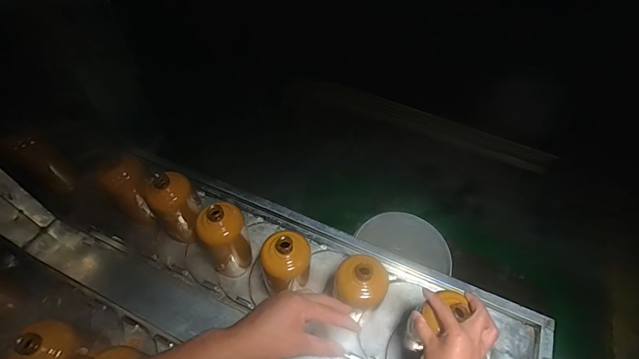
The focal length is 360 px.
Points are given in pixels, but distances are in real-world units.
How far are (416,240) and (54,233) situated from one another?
0.931 meters

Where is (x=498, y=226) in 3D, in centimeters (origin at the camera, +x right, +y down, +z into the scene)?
(76.0, 19.7, 150.6)

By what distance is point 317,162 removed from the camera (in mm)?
1572

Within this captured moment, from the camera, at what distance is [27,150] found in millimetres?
693

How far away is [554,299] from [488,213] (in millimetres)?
393

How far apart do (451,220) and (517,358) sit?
995 mm

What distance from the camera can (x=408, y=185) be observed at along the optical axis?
162.1 centimetres

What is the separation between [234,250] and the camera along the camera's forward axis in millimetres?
668

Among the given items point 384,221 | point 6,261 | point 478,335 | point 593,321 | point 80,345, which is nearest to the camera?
point 478,335

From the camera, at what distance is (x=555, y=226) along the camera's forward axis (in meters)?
1.394

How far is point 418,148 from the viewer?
5.240ft

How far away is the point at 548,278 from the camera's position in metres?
1.389

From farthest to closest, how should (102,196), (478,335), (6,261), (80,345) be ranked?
(102,196) > (6,261) > (80,345) > (478,335)

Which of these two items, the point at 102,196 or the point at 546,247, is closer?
the point at 102,196

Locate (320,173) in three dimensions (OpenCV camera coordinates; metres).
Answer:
(0.004, -0.026, 1.591)

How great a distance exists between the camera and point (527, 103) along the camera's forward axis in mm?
1394

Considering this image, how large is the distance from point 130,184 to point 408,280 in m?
0.555

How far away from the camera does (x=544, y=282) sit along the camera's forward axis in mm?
1394

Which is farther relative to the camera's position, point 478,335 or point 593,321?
point 593,321

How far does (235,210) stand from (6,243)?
471mm

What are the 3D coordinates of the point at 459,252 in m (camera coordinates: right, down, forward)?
(0.614, 0.320, 1.561)

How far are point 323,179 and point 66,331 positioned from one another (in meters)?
1.194

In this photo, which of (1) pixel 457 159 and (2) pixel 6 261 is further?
(1) pixel 457 159
